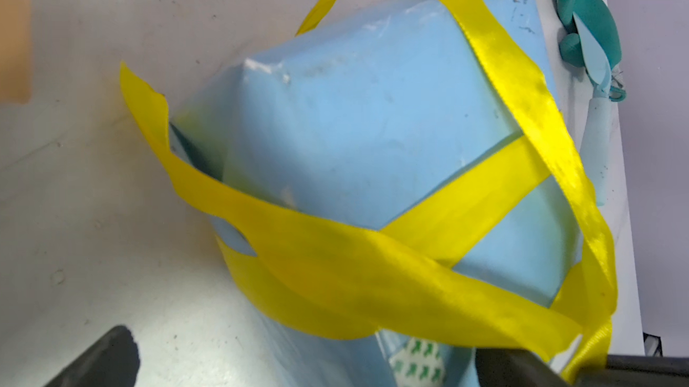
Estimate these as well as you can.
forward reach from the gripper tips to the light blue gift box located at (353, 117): 0.5 inches.
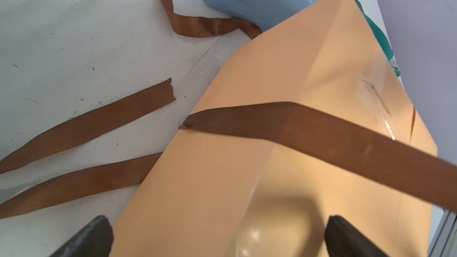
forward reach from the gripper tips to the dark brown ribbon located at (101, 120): 3.8 inches.
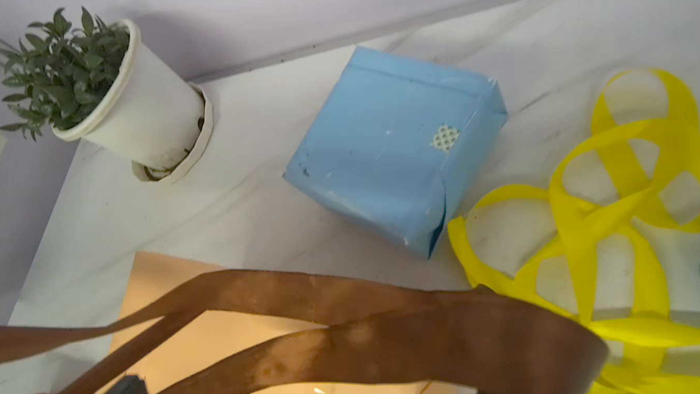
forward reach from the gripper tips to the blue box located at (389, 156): 7.7 inches.
